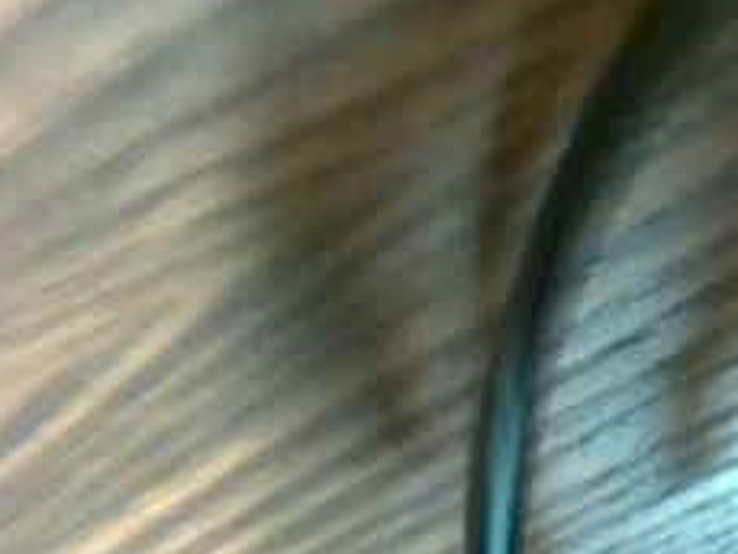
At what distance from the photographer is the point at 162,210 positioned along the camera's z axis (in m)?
0.101

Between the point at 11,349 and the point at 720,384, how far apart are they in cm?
7.1

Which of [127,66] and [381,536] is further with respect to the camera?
[381,536]

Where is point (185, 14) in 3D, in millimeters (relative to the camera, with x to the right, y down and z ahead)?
(-14, -21, 91)

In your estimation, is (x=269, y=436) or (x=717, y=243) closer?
(x=717, y=243)

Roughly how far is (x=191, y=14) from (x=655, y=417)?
0.056m

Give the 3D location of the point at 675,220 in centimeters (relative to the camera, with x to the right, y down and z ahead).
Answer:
(2.7, -0.5, 8.9)

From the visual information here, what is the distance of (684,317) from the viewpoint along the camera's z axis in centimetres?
9.3

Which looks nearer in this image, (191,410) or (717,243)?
(717,243)

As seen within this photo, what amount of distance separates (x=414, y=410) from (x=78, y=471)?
3.9 cm

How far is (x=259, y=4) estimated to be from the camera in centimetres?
8.9

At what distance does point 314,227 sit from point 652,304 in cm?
3.2

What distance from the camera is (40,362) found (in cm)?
11.4

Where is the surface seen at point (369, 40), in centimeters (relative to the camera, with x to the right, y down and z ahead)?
(0.0, -1.9, 8.8)

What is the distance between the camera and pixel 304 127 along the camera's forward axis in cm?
9.3

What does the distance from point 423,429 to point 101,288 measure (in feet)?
0.111

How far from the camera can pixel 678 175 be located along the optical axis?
87 millimetres

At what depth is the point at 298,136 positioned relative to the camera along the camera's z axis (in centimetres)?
9.4

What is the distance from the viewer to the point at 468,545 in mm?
114

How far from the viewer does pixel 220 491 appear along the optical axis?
0.118 metres

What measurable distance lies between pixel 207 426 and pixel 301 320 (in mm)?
18
